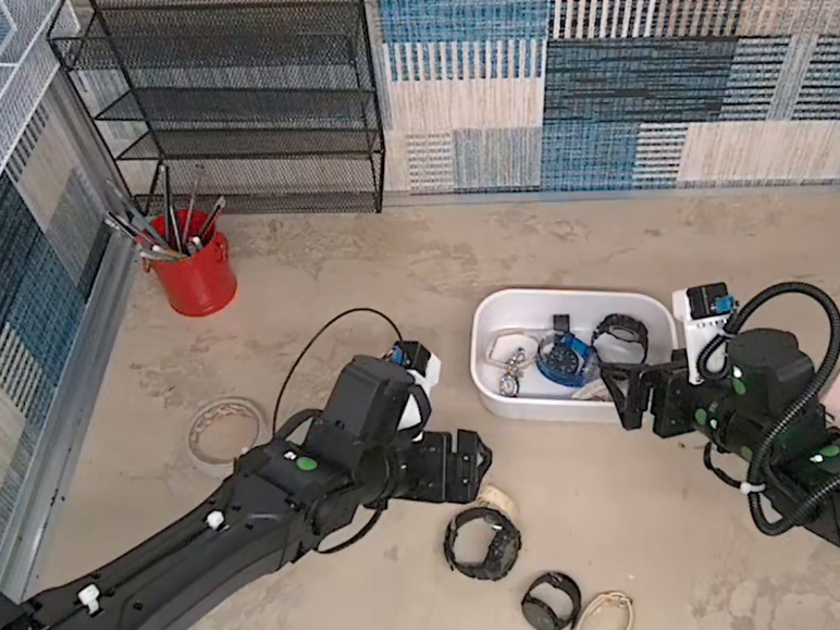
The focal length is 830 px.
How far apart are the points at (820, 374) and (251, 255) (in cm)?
79.3
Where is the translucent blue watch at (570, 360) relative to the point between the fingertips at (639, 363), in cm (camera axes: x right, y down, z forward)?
-5.7, 1.2, 15.6
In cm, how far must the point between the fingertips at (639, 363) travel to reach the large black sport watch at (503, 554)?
24.4
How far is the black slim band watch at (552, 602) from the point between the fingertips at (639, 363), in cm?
26.5
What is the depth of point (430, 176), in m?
1.242
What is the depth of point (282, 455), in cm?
62.8
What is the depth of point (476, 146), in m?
1.199
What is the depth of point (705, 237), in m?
1.190
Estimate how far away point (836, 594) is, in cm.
86.9
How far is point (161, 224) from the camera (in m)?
1.062
